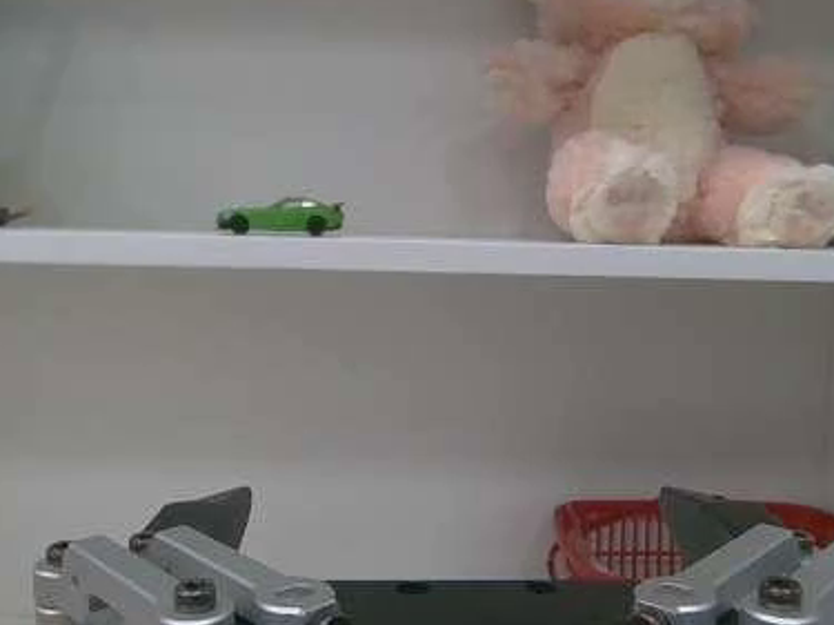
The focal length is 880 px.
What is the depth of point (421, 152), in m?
0.744
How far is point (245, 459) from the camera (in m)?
0.763
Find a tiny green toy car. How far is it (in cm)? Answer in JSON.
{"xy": [292, 214], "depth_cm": 56.6}
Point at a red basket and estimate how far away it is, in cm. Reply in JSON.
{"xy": [610, 537], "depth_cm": 76.9}
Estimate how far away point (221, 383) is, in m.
0.757
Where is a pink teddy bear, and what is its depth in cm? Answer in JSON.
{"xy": [639, 78], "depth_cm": 62.8}
